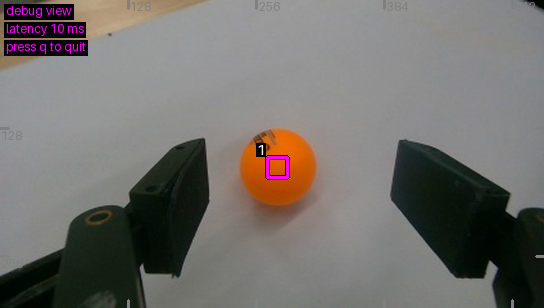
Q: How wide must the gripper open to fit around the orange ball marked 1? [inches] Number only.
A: 1.5
